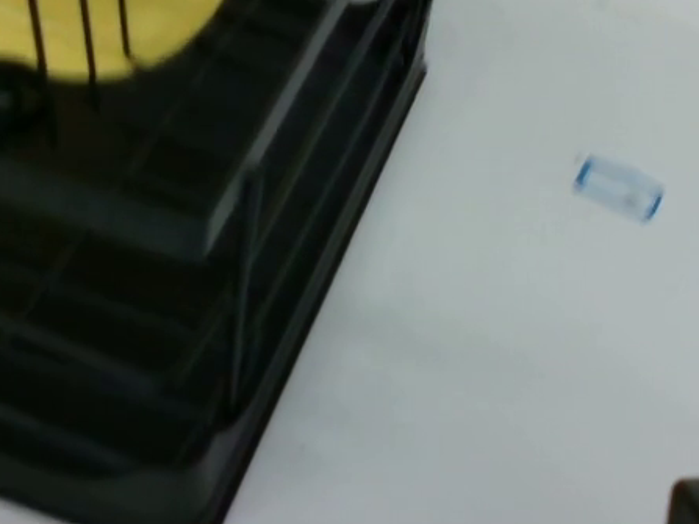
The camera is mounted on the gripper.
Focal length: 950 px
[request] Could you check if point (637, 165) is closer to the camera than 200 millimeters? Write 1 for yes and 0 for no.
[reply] 0
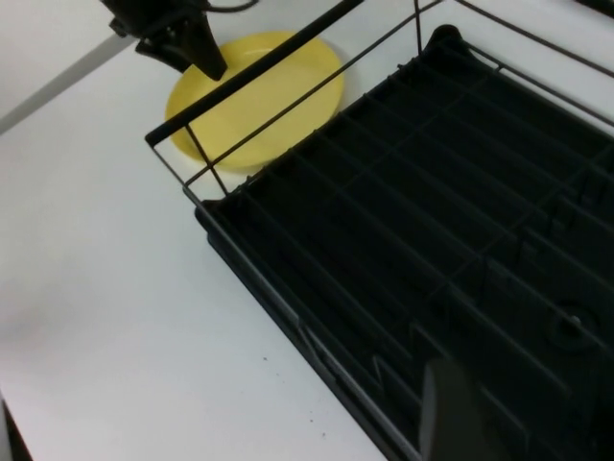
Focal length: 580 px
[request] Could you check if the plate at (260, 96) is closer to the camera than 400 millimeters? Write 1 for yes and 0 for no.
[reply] 0
